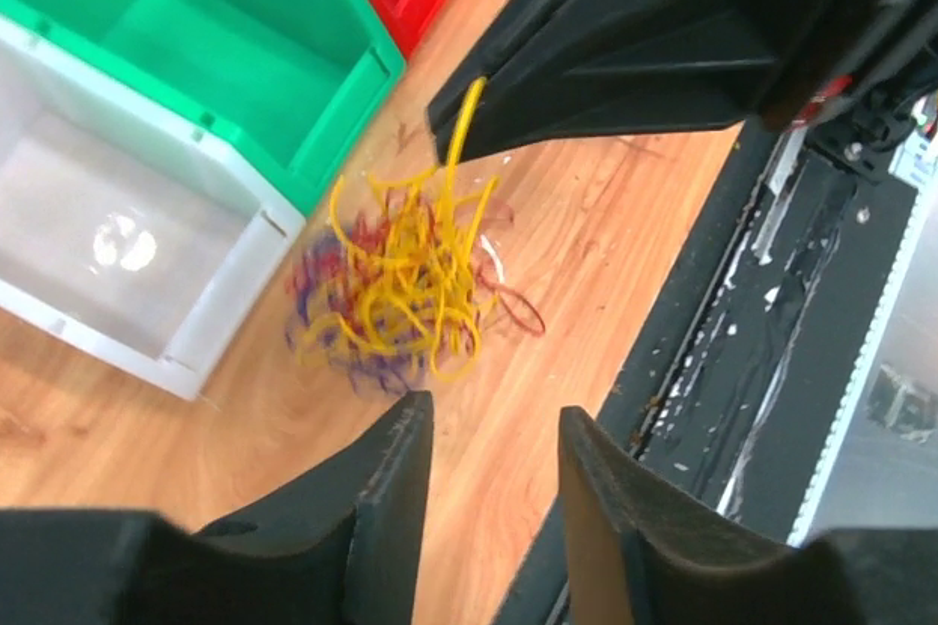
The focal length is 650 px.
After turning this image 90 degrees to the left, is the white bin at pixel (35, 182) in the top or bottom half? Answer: bottom
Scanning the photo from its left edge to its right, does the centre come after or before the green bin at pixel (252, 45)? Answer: after
